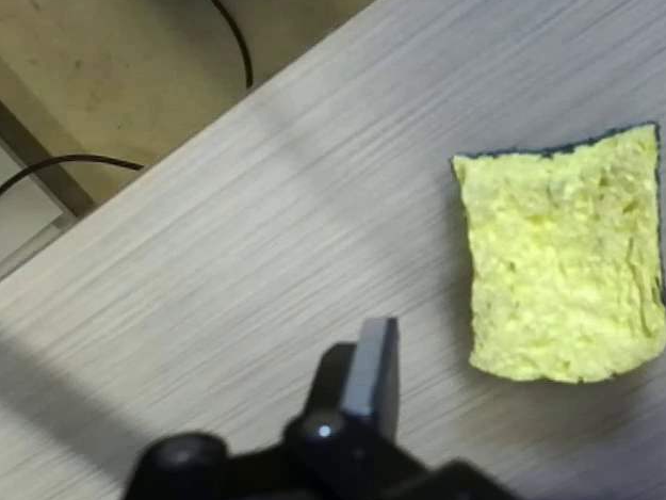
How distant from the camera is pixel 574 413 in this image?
23.6cm

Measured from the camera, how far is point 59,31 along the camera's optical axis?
1.20m

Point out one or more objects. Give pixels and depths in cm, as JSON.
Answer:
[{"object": "sponge", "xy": [569, 258], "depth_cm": 19.3}]

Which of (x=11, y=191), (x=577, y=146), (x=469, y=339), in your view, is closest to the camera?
(x=577, y=146)

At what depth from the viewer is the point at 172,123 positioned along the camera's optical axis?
1.23 metres

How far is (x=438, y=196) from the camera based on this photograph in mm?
214

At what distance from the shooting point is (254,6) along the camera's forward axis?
1.13m

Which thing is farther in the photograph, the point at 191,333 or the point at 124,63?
the point at 124,63

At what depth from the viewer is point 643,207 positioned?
180 millimetres

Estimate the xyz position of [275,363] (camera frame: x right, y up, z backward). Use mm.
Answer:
(-17, -35, -247)

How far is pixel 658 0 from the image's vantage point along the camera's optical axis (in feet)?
0.60

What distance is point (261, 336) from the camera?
24.3cm

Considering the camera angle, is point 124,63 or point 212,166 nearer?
point 212,166

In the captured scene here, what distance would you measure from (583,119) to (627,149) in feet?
0.08

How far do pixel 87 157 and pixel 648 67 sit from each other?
116.6cm

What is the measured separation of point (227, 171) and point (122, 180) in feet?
3.59

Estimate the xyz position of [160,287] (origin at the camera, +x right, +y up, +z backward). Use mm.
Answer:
(-50, -11, -241)

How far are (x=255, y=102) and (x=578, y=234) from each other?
0.299 ft
